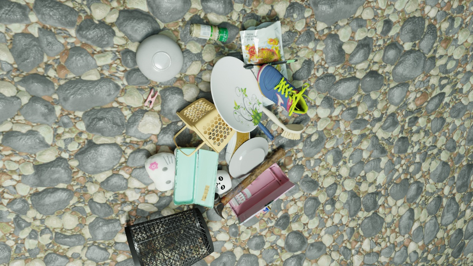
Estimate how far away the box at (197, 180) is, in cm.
106.0
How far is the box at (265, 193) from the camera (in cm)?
119.8
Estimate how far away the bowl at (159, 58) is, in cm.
96.7
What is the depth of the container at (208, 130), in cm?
102.3
